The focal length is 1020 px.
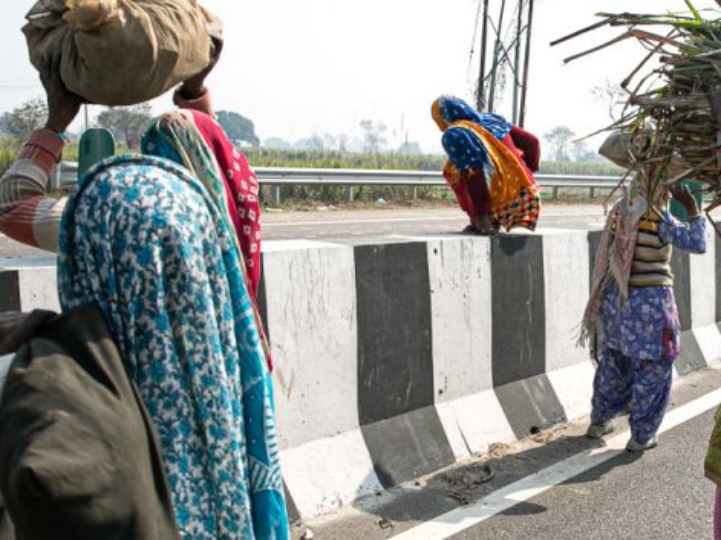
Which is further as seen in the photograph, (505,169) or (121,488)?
(505,169)

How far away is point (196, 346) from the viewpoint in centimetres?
175

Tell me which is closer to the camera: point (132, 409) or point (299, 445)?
point (132, 409)

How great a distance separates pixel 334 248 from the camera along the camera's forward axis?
483cm

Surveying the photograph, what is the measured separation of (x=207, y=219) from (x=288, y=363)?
2.79 meters

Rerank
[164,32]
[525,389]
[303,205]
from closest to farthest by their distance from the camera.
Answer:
[164,32] → [525,389] → [303,205]

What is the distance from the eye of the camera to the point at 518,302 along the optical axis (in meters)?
6.03

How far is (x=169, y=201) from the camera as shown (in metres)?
1.74

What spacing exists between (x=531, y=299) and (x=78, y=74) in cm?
420

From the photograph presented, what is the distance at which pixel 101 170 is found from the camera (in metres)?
1.78

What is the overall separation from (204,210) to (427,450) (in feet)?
11.5

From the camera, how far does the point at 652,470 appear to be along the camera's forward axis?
516 centimetres

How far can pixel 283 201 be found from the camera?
79.1 feet

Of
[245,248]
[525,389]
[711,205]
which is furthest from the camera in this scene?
[525,389]

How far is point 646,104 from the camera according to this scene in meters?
3.43

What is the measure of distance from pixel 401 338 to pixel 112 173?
138 inches

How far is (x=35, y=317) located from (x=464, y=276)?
402 centimetres

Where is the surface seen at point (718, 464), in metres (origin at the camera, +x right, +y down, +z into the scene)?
(1.27, 0.69, 3.48)

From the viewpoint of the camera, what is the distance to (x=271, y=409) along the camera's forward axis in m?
2.04

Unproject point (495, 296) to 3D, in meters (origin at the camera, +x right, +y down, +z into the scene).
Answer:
(0.78, 0.15, 5.83)

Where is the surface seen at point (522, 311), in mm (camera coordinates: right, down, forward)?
(979, 249, 6069)

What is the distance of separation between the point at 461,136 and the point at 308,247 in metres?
3.30

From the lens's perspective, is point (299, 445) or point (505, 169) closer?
point (299, 445)
